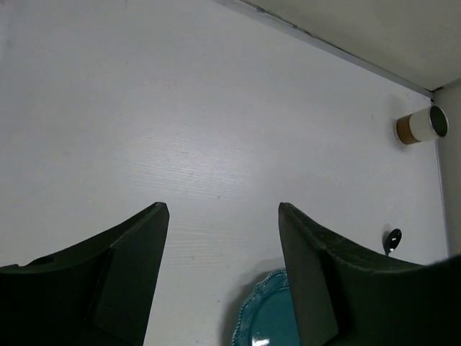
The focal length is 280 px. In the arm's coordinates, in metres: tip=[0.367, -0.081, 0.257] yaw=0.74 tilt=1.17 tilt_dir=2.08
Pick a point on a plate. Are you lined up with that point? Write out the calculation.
Plate: at (266, 324)
Going straight down, the gripper lands at: (138, 227)
Offset right in the image ≈ 0.193 m
Offset up in the image ≈ -0.138 m
Image right, in the arm's axes = (cos(yaw), sin(yaw)) = (cos(0.74), sin(0.74)) = (0.738, 0.674)
Image up, in the arm's axes = (-sin(yaw), cos(yaw)) = (-0.674, 0.738)
Move = offset right · image right + offset up · image up = 0.193 · (0.738, 0.674) + (-0.138) · (-0.674, 0.738) = (0.235, 0.028) m
Target = tip + move = (0.367, -0.081) + (0.235, 0.028) = (0.602, -0.053) m
Distance to move = √(0.235² + 0.028²) = 0.237 m
Lined up (within 0.02 m)? 0.237 ≥ 0.02, so no
